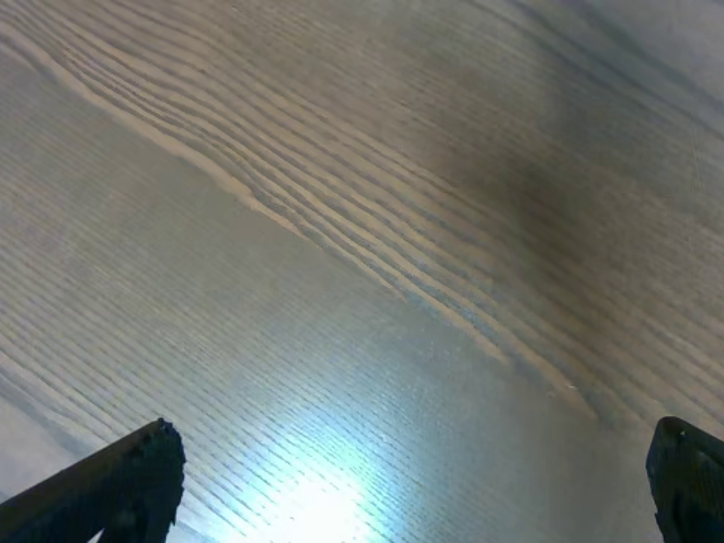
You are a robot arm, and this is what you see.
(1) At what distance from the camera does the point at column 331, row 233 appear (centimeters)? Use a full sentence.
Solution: The point at column 331, row 233 has a depth from the camera of 32 cm.
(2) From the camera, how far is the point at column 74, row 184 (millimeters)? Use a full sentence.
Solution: The depth of the point at column 74, row 184 is 349 mm.
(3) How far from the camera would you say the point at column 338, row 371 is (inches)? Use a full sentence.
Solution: The distance between the lens and the point at column 338, row 371 is 12 in.
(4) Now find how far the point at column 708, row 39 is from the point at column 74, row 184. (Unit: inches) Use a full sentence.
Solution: The point at column 74, row 184 and the point at column 708, row 39 are 17 in apart.
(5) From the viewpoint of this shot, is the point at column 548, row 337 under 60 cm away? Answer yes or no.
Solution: yes
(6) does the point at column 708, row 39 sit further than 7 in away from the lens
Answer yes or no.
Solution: yes
